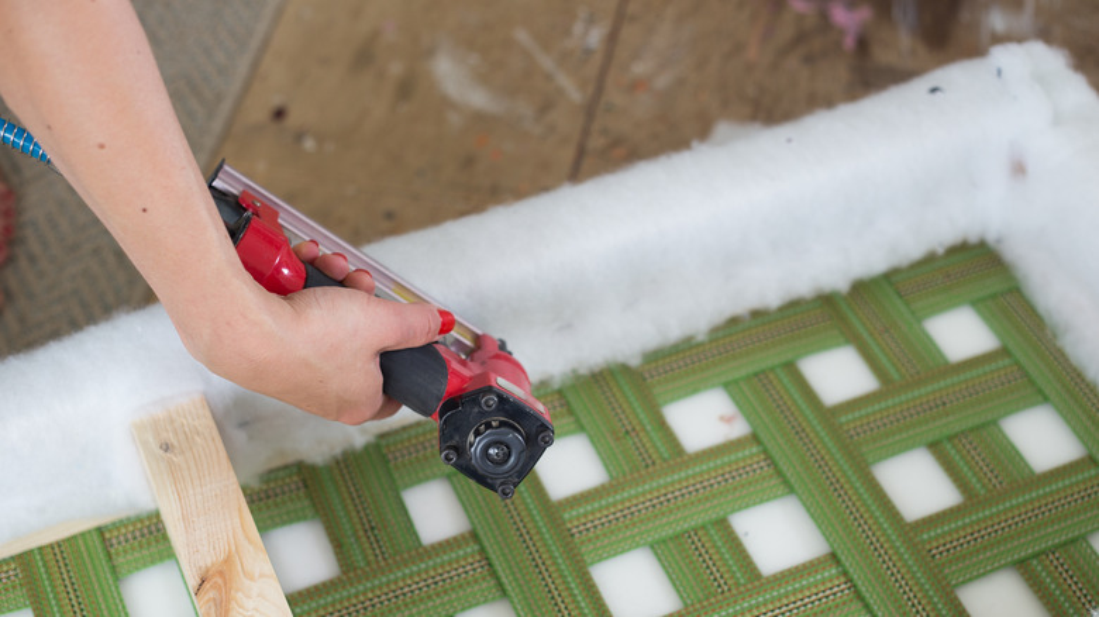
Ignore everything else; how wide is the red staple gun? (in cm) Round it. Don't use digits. four centimetres
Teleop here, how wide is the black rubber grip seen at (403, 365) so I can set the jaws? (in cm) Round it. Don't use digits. three centimetres
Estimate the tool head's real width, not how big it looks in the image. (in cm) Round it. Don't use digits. five centimetres
